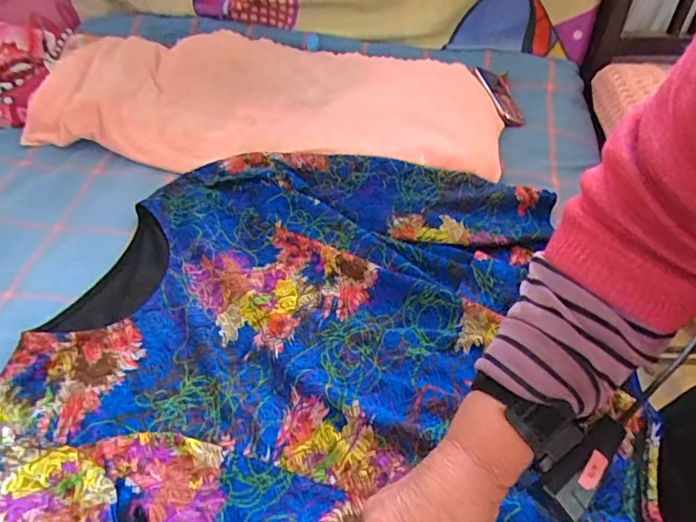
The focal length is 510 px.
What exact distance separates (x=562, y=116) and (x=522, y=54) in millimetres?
148

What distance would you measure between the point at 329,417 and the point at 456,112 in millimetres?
485

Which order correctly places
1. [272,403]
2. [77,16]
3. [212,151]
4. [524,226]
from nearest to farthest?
[272,403], [524,226], [212,151], [77,16]

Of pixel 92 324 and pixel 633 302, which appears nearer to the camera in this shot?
pixel 633 302

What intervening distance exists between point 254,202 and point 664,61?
0.654 metres

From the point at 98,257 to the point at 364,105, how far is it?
41.6cm

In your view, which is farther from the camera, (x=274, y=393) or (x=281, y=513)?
(x=274, y=393)

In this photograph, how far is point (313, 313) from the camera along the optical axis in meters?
0.543

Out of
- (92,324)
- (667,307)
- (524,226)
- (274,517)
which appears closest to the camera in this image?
(667,307)

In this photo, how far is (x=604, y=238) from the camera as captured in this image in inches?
12.37

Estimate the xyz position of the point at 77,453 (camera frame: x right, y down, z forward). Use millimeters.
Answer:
(-228, 162, 432)

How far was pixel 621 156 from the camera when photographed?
1.021 ft

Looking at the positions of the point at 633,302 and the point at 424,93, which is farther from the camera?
the point at 424,93

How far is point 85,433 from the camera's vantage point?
1.472ft

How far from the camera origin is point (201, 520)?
399 millimetres

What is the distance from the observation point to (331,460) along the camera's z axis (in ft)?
1.420

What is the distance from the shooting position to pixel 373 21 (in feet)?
2.880

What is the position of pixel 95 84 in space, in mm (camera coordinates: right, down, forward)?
(-358, -250, 727)

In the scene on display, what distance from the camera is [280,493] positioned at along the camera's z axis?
16.54 inches

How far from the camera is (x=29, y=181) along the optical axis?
2.227 feet

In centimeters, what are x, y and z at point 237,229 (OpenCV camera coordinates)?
(-13.5, -3.8, 62.7)

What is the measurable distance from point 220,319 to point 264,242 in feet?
0.373

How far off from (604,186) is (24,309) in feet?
1.829
